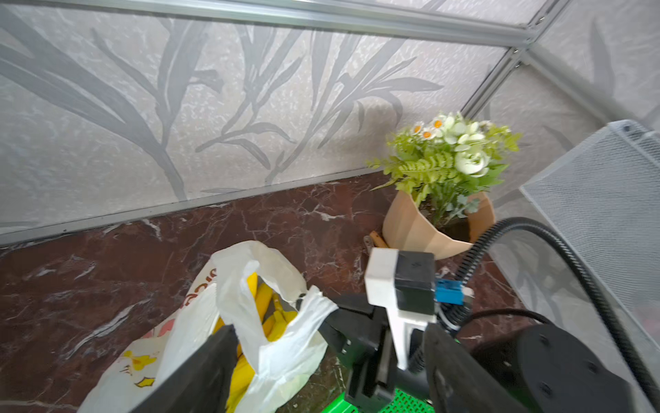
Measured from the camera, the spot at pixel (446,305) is 17 cm away.
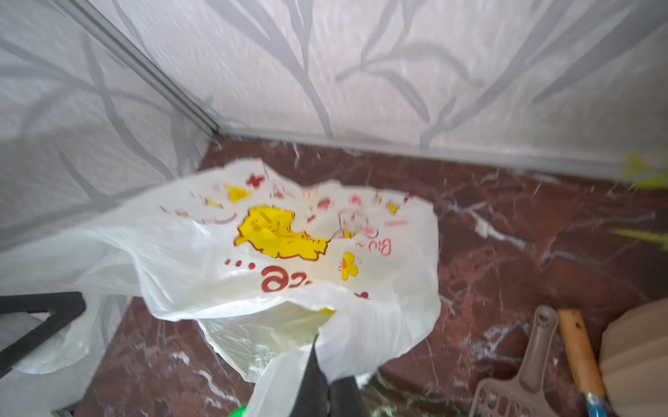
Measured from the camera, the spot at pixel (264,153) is 57 cm away.
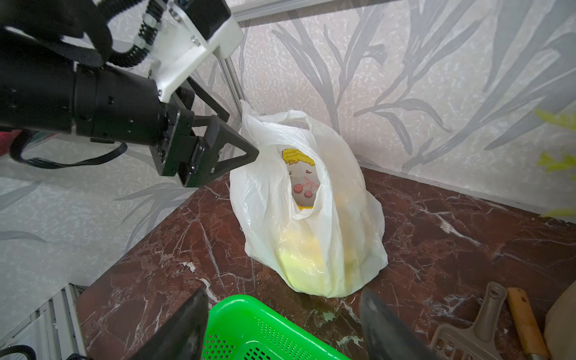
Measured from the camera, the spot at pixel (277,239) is 35 cm away.
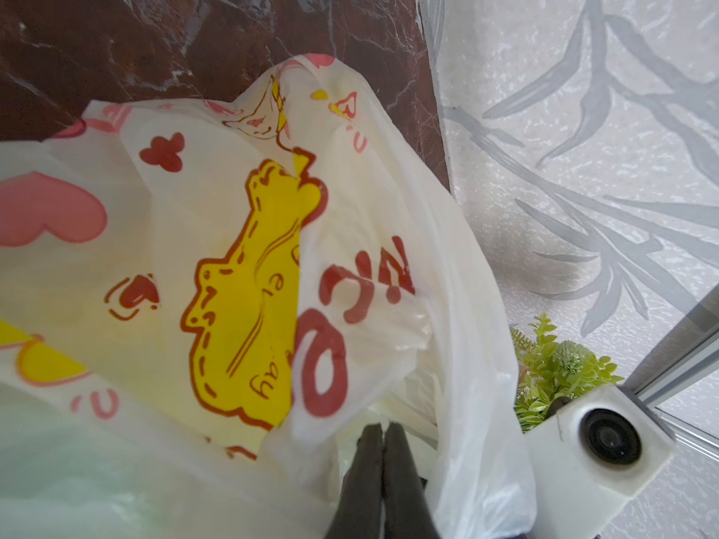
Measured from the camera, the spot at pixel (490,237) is 56 cm away.
